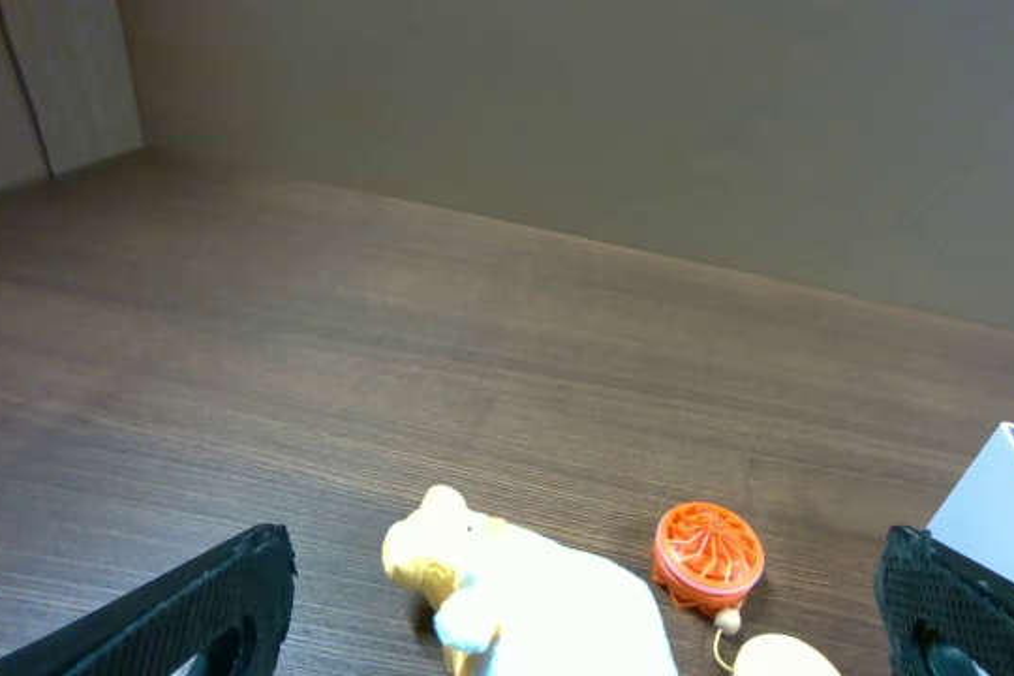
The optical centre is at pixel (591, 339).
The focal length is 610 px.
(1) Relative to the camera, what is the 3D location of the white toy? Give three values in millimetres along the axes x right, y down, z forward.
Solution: [-19, 87, 201]
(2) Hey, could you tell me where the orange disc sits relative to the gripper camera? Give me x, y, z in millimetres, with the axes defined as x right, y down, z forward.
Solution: [57, 100, 286]
